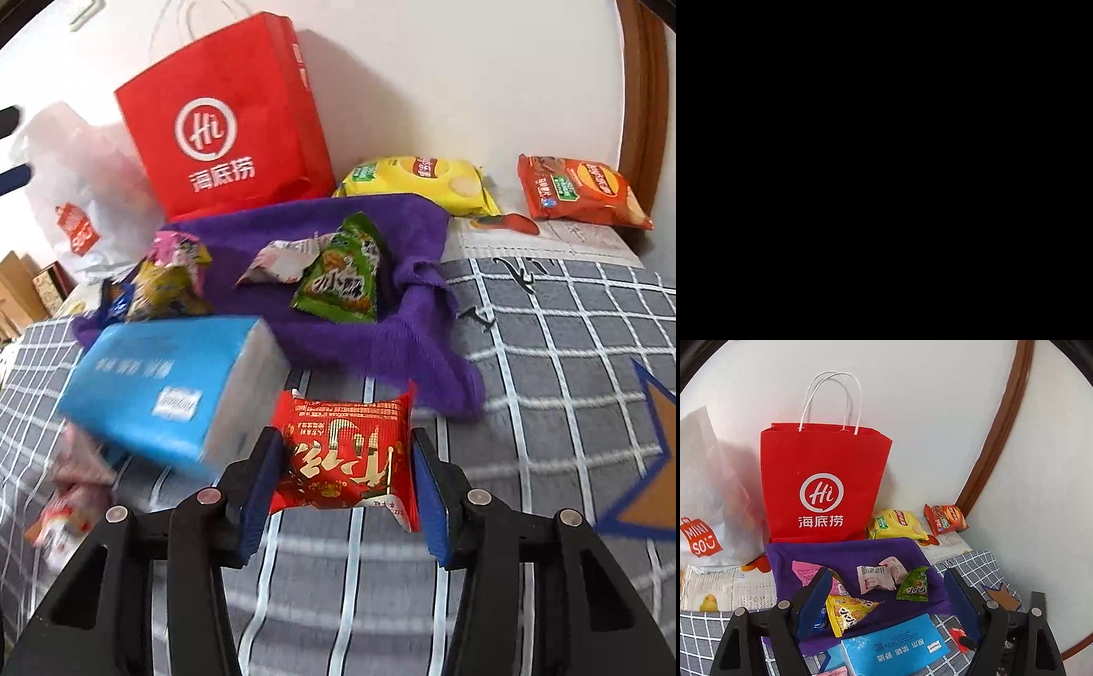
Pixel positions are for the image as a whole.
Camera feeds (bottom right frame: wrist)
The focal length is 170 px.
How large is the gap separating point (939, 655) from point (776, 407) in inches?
20.61

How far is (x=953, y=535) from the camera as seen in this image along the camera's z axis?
0.601 meters

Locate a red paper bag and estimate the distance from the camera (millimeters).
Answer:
[821,470], 275 millimeters

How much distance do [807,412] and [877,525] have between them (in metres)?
0.324

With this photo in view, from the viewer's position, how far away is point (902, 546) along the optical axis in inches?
16.98

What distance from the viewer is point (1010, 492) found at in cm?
51.4

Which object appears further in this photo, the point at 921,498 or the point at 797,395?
the point at 921,498

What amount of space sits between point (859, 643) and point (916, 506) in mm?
489

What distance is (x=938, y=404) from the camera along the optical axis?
39.1 centimetres

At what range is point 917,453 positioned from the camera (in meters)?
0.471

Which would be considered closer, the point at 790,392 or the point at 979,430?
the point at 790,392

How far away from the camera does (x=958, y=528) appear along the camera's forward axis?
2.030 ft

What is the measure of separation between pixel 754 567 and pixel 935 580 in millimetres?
407

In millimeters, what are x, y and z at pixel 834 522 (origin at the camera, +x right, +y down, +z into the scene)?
(-111, 31, 350)

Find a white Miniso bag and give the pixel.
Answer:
(705, 512)

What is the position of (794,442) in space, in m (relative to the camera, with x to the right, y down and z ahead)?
(-0.141, -0.104, 0.225)

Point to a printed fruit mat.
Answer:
[725, 587]

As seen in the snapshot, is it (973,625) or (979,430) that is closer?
(973,625)

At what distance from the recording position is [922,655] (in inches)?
6.93

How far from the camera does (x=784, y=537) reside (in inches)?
12.37
